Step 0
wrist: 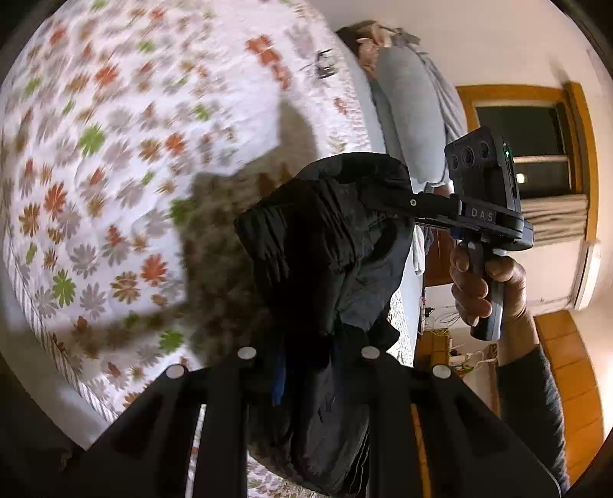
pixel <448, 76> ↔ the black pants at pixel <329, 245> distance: 87.1 inches
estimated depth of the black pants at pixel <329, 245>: 3.7 inches
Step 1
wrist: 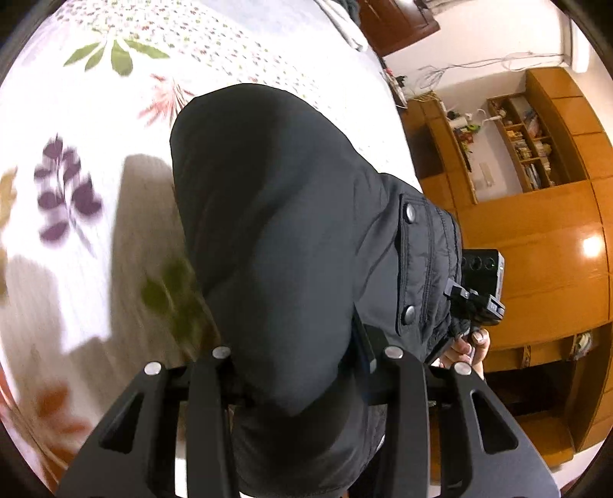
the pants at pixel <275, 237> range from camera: 3.3 inches
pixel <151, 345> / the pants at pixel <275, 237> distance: 5.3 inches
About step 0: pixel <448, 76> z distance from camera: 50.7 inches
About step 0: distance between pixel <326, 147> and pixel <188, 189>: 10.5 inches
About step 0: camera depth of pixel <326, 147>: 13.0 inches
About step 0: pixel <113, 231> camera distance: 2.9 inches
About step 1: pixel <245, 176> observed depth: 3.5 inches
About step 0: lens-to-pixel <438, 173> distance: 37.9 inches
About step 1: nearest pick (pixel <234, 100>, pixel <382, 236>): Pixel <234, 100>
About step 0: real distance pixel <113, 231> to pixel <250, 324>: 4.0 inches
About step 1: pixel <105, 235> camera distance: 4.7 inches
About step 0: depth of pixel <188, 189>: 4.3 inches
